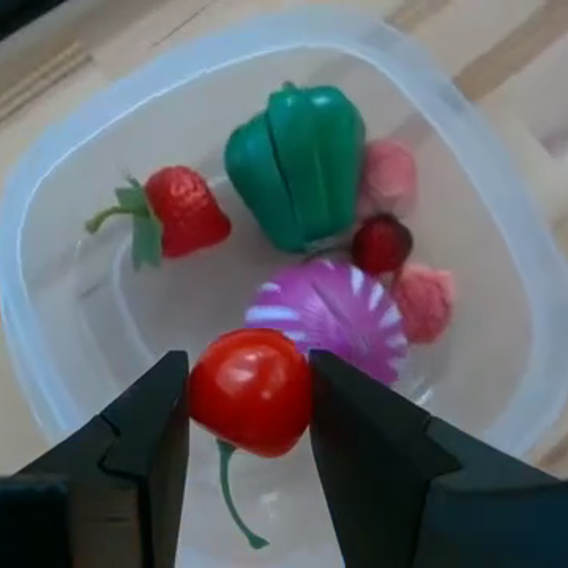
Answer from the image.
Tell me whether the strawberry at column 179, row 213 is left or right of the end effector. Left.
Would a 10 cm advance of the TCP along its approach vector fall short of the green pepper at column 300, row 158? Write 1 for yes and 0 for no. 0
I'd like to know the vertical offset, gripper frame, from my fingers' line to the strawberry at column 179, row 213. Measure in cm. No need to be exact. Up by 2 cm.
Sideways adjustment for the green pepper at column 300, row 158, in cm? No need to be exact. Right by 2 cm.
What is the depth gap between the gripper fingertips and the strawberry at column 179, row 213, along the approach direction only, in cm? No need to be exact. 8 cm.
Could you estimate how far the small red round fruit at column 250, row 392 is from the camera, in cm? No need to be exact. 9 cm.
